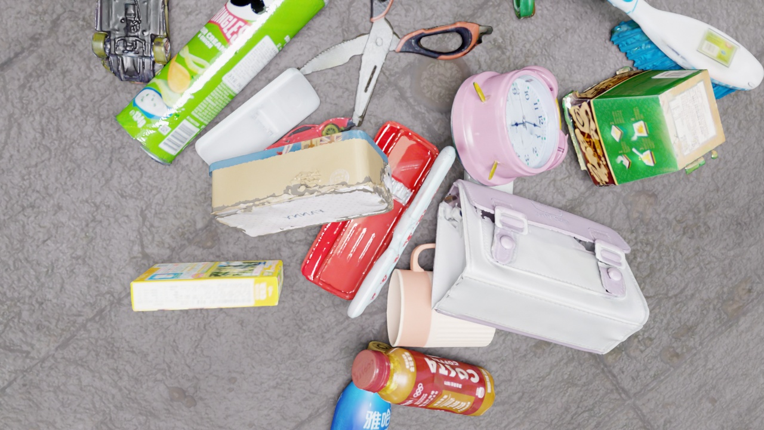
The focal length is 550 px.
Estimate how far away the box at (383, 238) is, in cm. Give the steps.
Edges: (450, 146), (350, 317)
Physical size across the view: about 20.9 cm
Size in pixels = sqrt((450 - 350)^2 + (317 - 146)^2) = 198 px
Distance = focal length * physical size / size in pixels = 550 * 20.9 / 198 = 58.1 cm
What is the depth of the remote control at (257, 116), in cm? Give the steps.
Edges: (207, 164), (310, 83)
Physical size across the view: about 13.8 cm
Size in pixels = sqrt((310 - 207)^2 + (164 - 83)^2) = 131 px
Distance = focal length * physical size / size in pixels = 550 * 13.8 / 131 = 57.9 cm
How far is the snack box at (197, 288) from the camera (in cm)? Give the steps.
Edges: (130, 287), (282, 283)
Physical size across the view: about 15.8 cm
Size in pixels = sqrt((282 - 130)^2 + (287 - 283)^2) = 152 px
Distance = focal length * physical size / size in pixels = 550 * 15.8 / 152 = 57.2 cm
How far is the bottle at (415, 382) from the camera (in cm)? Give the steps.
Edges: (352, 364), (494, 399)
Physical size across the view: about 15.9 cm
Size in pixels = sqrt((494 - 352)^2 + (399 - 364)^2) = 146 px
Distance = focal length * physical size / size in pixels = 550 * 15.9 / 146 = 59.9 cm
